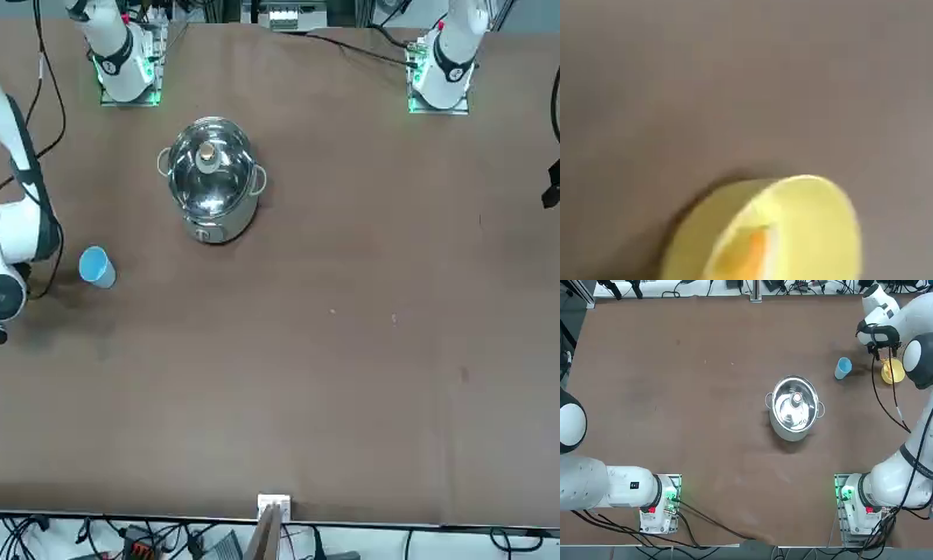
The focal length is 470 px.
the surface at (615,121) or the small yellow bowl at (797,267) farther away = The small yellow bowl at (797,267).
straight-line distance the surface at (772,197) to the small yellow bowl at (797,267) = 2.0 inches.
farther from viewpoint the surface at (772,197) vs the surface at (634,265) = The surface at (772,197).
distance camera to the surface at (627,89) = 8.1 inches.
